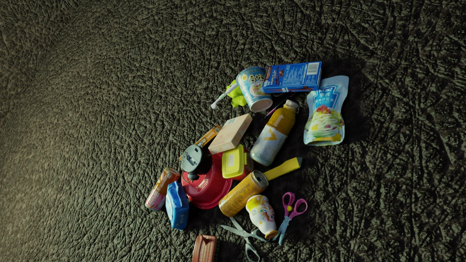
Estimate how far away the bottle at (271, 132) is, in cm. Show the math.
Edges: (293, 101), (258, 162)
Physical size ≈ 19.3 cm
Apparent size = √((293 − 258)² + (162 − 101)²) = 70 px
Focal length ≈ 330 px
Distance from the camera = focal length × physical size / apparent size = 330 × 19.3 / 70 = 91.0 cm
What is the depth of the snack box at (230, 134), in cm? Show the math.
Edges: (244, 114), (218, 153)
Physical size ≈ 13.8 cm
Apparent size = √((244 − 218)² + (153 − 114)²) = 47 px
Distance from the camera = focal length × physical size / apparent size = 330 × 13.8 / 47 = 96.9 cm
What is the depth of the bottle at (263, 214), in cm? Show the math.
Edges: (252, 196), (273, 237)
Physical size ≈ 11.8 cm
Apparent size = √((273 − 252)² + (237 − 196)²) = 46 px
Distance from the camera = focal length × physical size / apparent size = 330 × 11.8 / 46 = 84.7 cm
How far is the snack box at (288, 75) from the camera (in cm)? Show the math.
Edges: (264, 78), (320, 75)
Physical size ≈ 15.8 cm
Apparent size = √((320 − 264)² + (78 − 75)²) = 56 px
Distance from the camera = focal length × physical size / apparent size = 330 × 15.8 / 56 = 93.1 cm
